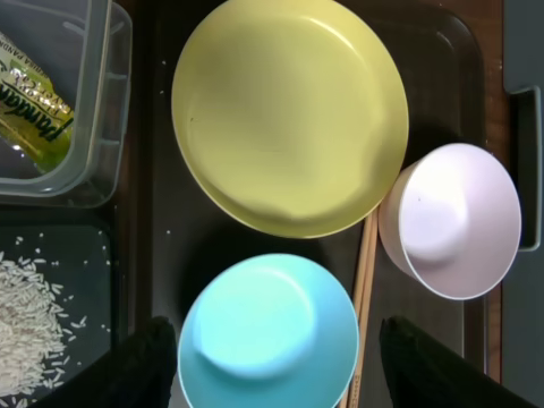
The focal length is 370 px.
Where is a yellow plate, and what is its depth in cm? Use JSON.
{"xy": [291, 120], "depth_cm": 28.8}
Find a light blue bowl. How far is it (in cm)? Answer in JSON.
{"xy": [269, 349], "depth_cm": 27.6}
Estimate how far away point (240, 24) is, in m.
0.267
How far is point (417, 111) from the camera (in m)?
0.327
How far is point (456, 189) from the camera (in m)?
0.322
